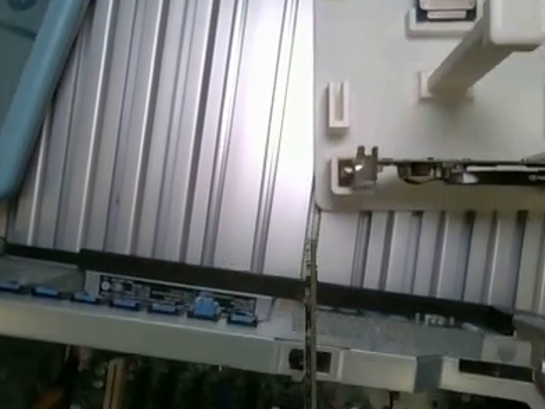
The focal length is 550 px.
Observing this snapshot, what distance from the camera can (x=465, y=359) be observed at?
0.27 m

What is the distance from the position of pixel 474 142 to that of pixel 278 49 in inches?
6.63

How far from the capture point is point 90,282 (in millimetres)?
410

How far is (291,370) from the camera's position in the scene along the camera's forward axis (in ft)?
0.83

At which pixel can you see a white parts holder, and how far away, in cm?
[386, 96], 42.1 cm

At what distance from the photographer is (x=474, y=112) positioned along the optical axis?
418mm

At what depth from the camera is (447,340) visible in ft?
1.04

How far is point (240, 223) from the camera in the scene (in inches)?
16.77

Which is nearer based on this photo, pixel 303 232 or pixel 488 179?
pixel 488 179

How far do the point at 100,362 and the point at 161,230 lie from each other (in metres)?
0.11

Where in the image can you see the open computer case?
[248, 311]

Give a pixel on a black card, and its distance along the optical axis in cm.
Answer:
(483, 175), 34.5 cm

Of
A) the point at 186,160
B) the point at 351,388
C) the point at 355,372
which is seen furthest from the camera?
the point at 186,160

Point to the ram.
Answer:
[309,347]

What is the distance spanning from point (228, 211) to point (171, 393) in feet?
0.47

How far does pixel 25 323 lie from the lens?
0.26 m

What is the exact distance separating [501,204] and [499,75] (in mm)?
99

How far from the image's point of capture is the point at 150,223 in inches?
16.75

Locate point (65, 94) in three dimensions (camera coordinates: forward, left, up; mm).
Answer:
(435, 164, 87)

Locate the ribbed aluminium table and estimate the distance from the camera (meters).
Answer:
[179, 96], 0.437 meters

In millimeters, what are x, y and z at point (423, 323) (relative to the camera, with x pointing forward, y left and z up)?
(374, -105, -83)

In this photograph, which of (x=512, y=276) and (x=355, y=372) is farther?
(x=512, y=276)
